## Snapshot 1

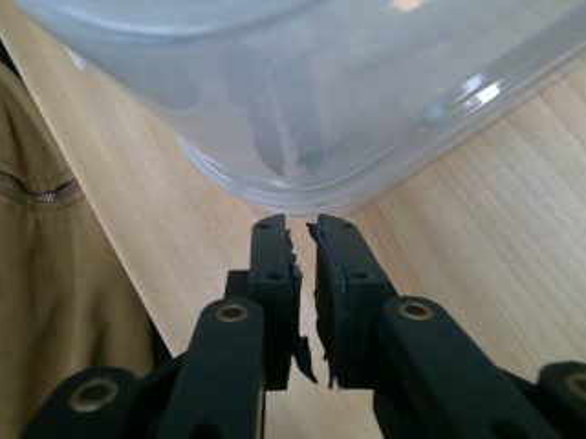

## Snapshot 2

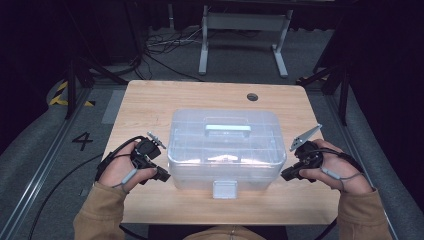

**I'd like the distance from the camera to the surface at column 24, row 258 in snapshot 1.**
23.0 cm.

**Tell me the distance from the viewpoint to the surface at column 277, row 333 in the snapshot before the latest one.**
8.0 cm.

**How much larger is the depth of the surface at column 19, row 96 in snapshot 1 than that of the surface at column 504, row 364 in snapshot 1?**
8.3 cm.

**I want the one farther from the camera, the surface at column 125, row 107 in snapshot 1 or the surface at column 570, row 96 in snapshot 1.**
The surface at column 125, row 107 in snapshot 1.

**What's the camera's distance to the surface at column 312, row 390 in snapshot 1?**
20.3 cm.

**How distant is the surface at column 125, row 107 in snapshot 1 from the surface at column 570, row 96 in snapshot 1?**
23.8 cm.

